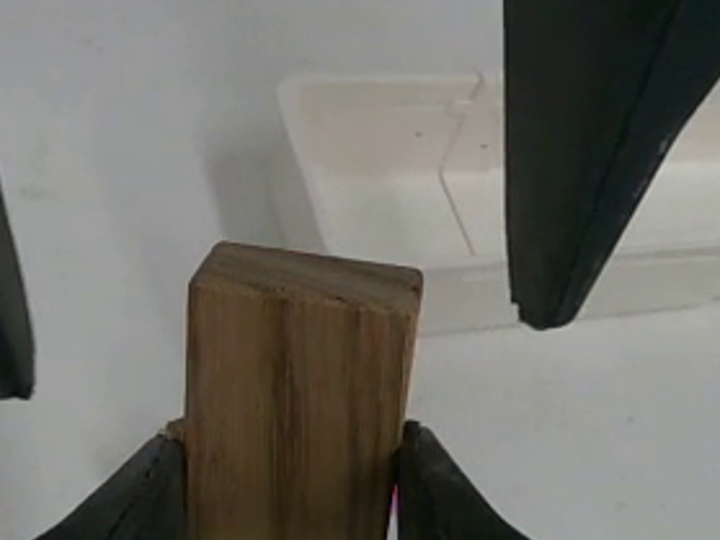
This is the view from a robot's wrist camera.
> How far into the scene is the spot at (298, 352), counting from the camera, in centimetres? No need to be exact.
Approximately 14 cm.
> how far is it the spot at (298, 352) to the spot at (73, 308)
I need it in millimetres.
I get 272 mm.
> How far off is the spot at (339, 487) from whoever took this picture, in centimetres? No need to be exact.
About 14 cm from the camera.
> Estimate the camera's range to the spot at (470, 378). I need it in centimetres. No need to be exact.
Around 42 cm.
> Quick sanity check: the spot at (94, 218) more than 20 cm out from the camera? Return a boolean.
true
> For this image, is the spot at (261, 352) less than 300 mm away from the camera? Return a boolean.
true
